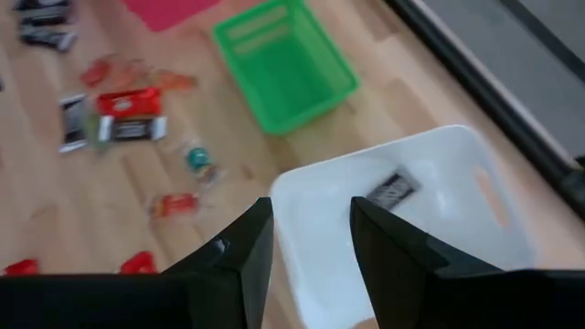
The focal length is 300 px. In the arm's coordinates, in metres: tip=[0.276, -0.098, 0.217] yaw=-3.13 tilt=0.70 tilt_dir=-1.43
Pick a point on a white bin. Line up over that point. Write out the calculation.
White bin: pixel (475, 206)
Going straight down, the gripper lands at: (323, 248)
Gap right in the image: about 0.147 m
Gap up in the image: about 0.036 m
Image right, in the arm's axes = (cos(yaw), sin(yaw)) = (cos(-3.13), sin(-3.13)) = (-1.000, -0.012)
Image up, in the arm's axes = (-sin(yaw), cos(yaw)) = (0.012, -1.000)
Move = gap right * image right + gap up * image up = 0.147 * (-1.000, -0.012) + 0.036 * (0.012, -1.000) = (-0.147, -0.038) m
Goal = tip + move = (0.276, -0.098) + (-0.147, -0.038) = (0.129, -0.136) m
Length of the move = sqrt((-0.147)^2 + (-0.038)^2) = 0.152 m
Lined up already (within 0.02 m)? 0.152 >= 0.02, so no
